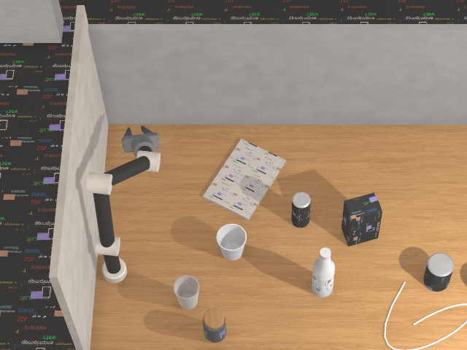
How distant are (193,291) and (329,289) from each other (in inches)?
15.25

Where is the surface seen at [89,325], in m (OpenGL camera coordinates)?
(-0.403, -0.421, -3.435)

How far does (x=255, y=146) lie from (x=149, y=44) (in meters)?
0.512

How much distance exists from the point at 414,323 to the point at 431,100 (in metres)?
0.676

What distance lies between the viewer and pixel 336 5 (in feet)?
16.332

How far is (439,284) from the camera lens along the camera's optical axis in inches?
136.22

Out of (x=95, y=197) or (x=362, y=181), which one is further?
(x=362, y=181)

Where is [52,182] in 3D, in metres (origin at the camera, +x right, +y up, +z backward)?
(-0.677, -0.029, -4.607)

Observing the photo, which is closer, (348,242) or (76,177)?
(76,177)

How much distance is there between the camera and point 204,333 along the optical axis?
3.429 metres

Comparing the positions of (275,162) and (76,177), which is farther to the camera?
(275,162)

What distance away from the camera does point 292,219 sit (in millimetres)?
3596

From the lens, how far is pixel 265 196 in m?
3.673

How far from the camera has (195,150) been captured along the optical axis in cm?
375.8

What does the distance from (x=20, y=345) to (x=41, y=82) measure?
110.3 cm

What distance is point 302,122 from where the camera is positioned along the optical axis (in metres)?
3.783

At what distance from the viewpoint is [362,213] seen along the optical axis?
11.294 feet
